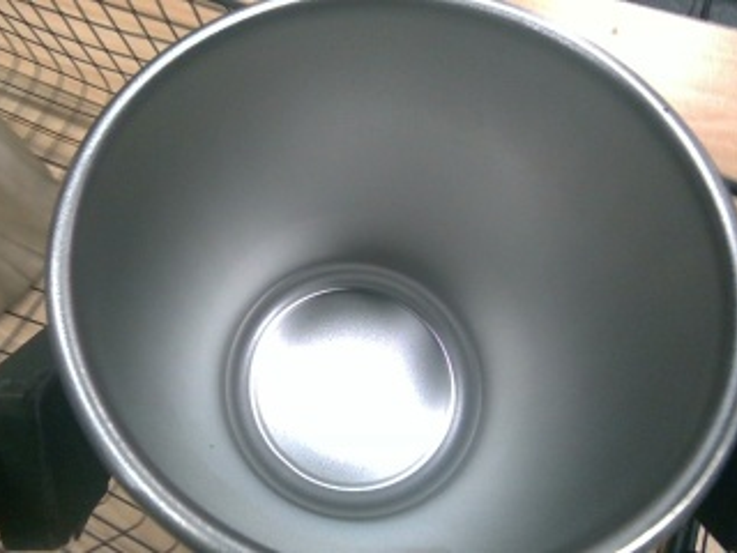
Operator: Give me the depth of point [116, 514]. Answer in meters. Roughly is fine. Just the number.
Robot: 0.15
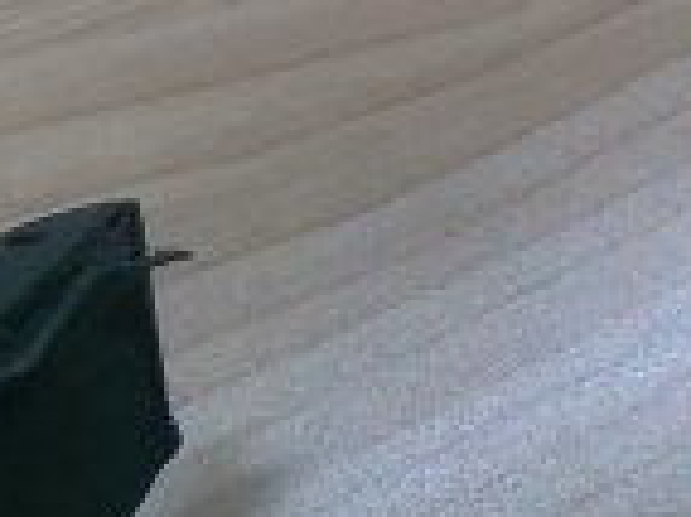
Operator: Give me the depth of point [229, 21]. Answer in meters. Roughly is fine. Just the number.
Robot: 0.15
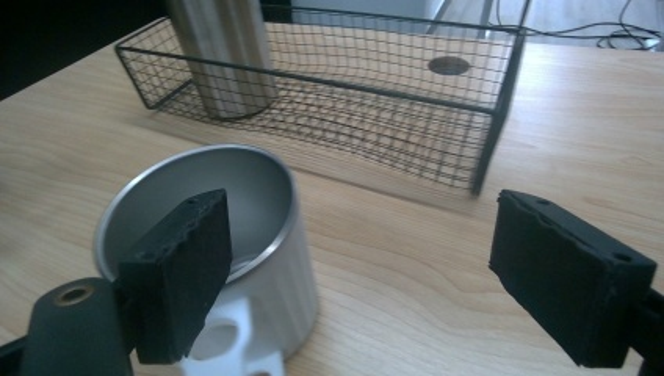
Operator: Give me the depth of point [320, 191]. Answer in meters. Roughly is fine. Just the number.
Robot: 0.29
